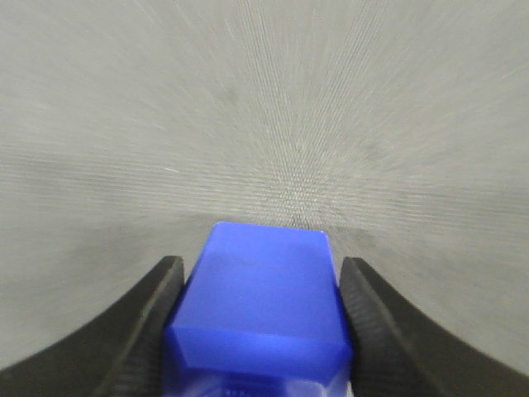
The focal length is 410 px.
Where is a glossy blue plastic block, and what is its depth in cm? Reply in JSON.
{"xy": [256, 328], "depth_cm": 9.0}
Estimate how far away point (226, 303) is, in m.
0.101
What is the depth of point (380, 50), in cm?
21.2
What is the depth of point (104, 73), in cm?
22.8
